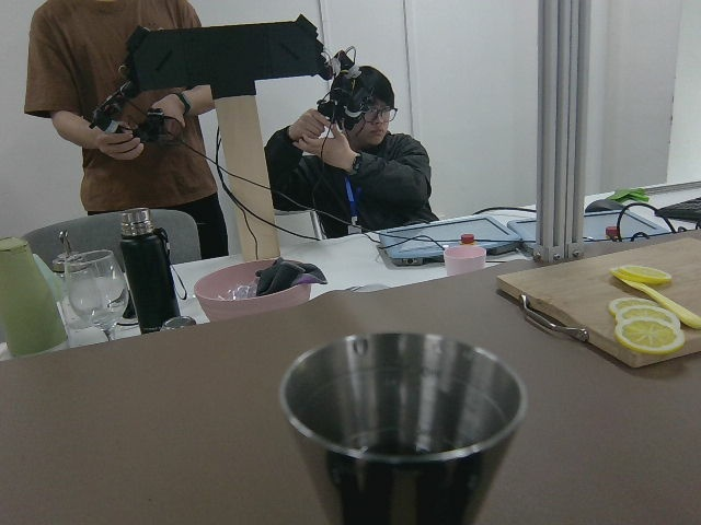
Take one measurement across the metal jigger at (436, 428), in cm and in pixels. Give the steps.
Real size ≈ 4.0 cm
Edge pixels: (295, 428), (518, 428)
Size in the image = 518 - 295 = 223 px
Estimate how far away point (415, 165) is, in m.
1.61
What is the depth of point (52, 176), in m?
2.33
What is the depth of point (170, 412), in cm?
48.2
